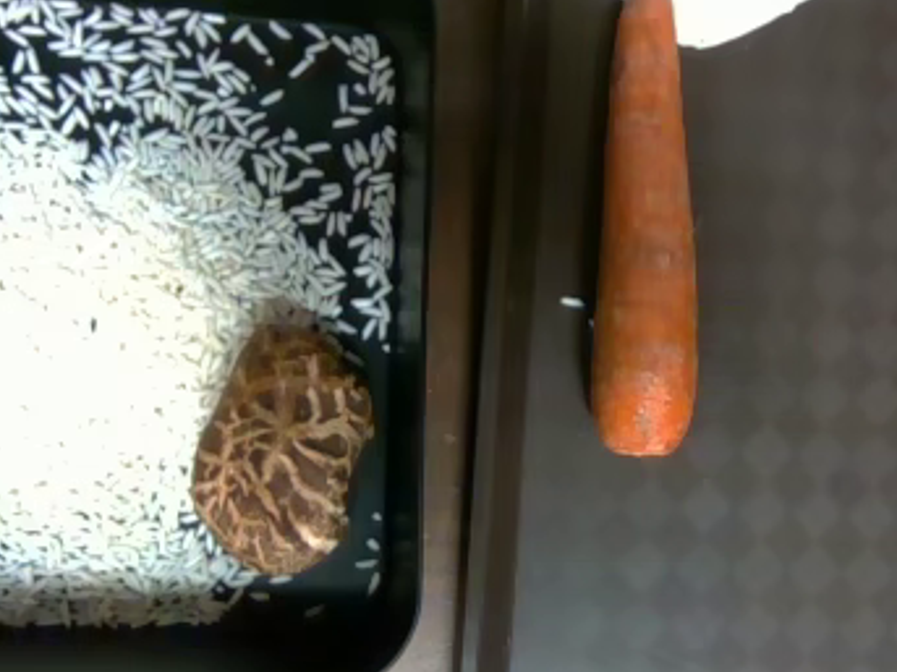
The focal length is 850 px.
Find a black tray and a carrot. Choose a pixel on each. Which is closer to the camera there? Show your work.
Black tray: at (882, 560), depth: about 26.3 cm
Carrot: at (649, 288), depth: about 22.4 cm
Compare the depths: 22.4 < 26.3
Closer to the camera: carrot
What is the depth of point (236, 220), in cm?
23.2
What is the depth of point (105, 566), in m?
0.228
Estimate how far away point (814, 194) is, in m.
0.257
